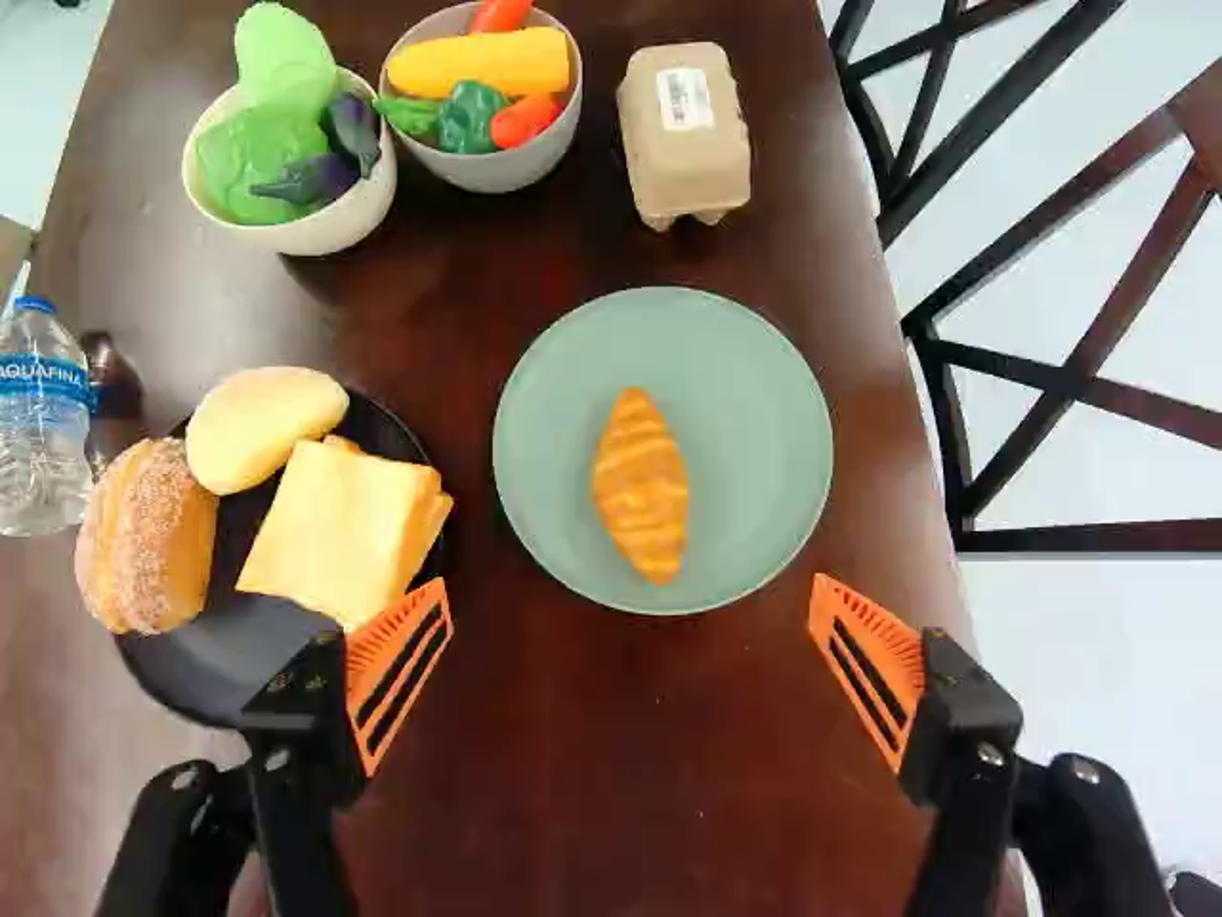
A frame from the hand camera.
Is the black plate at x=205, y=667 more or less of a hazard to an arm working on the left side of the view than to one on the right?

more

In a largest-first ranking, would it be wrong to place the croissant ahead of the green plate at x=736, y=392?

yes

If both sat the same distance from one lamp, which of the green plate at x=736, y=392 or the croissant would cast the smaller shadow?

the croissant

